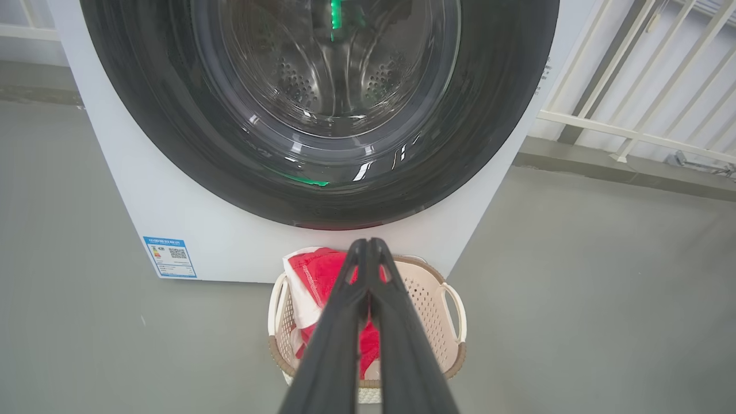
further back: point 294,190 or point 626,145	point 626,145
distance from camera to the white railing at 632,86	117.0 centimeters
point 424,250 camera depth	53.6 centimeters
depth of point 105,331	42.9 centimeters
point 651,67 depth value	109.8 centimeters
